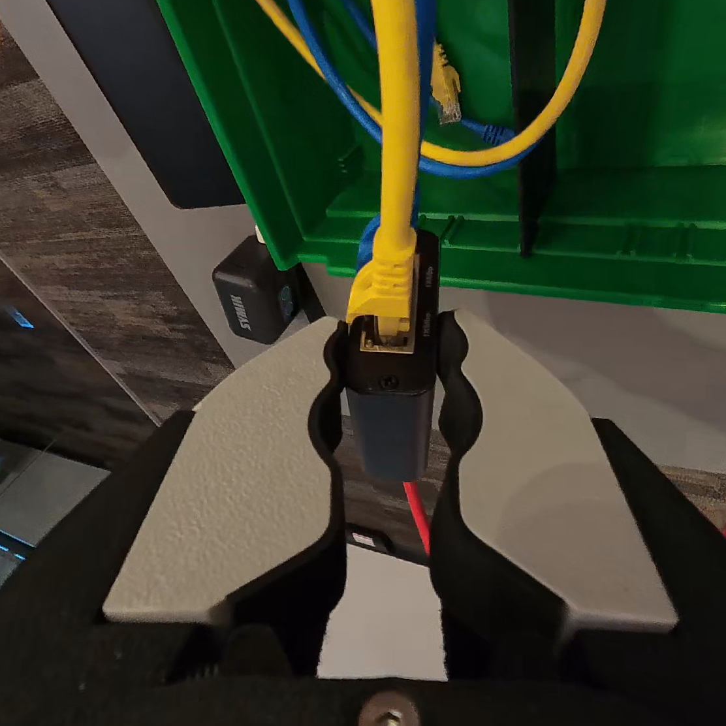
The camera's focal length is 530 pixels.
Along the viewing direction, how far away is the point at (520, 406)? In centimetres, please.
9.4
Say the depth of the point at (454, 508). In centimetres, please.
7.5
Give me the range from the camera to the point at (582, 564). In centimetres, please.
6.7
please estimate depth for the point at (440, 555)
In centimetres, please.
7.5
